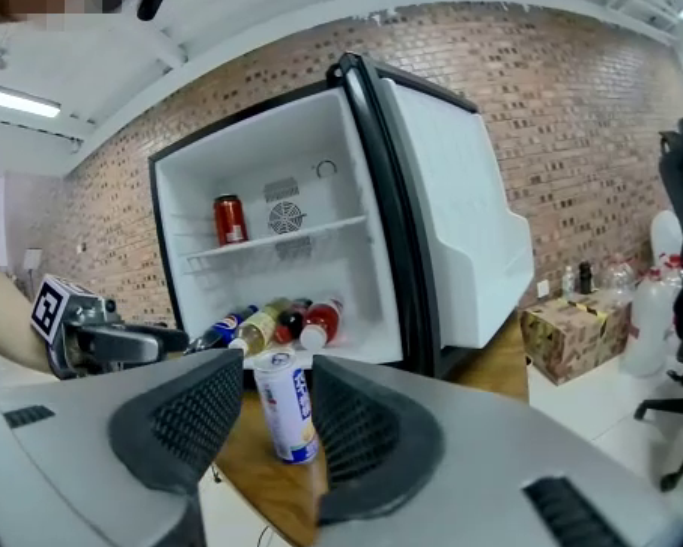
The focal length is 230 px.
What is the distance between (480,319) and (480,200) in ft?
0.83

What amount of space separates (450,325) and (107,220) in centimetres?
282.2

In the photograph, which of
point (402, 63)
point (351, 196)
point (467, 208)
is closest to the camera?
point (467, 208)

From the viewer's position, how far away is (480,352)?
41.3 cm

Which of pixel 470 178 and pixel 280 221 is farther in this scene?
pixel 280 221

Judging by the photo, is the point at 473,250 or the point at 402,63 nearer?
the point at 473,250

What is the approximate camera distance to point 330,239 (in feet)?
1.76

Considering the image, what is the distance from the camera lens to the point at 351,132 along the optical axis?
0.985 feet

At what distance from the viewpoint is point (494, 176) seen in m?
0.47

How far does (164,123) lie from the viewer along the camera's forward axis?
1.28 meters

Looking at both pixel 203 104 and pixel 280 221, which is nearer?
pixel 280 221

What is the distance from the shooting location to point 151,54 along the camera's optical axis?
0.97 meters

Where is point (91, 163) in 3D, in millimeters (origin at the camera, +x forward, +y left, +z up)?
(1394, 2805, 1205)

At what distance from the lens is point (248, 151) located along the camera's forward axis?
404 millimetres

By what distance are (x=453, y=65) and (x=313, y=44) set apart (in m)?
0.97

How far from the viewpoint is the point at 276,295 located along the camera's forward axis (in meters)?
0.57

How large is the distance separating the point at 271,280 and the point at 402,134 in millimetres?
445

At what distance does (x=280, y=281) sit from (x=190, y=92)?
192.4 cm

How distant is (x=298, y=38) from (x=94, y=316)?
6.489ft

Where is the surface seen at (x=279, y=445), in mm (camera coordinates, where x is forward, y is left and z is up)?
(238, 64, -210)

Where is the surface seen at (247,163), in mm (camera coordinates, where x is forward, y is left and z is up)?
(459, 214, 260)

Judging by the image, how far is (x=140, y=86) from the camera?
1228mm

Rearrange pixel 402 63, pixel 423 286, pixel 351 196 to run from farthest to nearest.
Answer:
pixel 402 63 → pixel 351 196 → pixel 423 286
